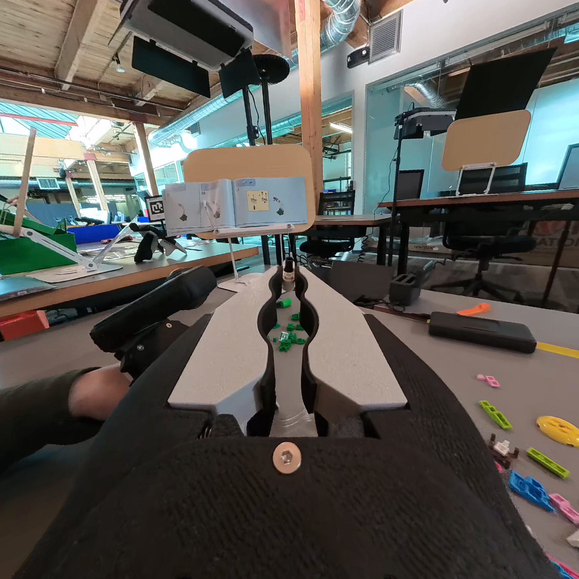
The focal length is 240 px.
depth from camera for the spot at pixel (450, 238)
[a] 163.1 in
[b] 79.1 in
[b]
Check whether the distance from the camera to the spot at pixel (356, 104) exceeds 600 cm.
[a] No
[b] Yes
[a]
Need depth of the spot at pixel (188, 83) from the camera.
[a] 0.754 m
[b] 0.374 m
[a]
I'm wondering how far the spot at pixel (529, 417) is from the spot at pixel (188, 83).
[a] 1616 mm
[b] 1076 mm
[b]
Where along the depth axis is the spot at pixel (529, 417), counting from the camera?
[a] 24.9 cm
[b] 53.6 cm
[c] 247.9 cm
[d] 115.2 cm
[a]
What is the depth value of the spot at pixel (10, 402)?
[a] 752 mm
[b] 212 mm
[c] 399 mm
[b]
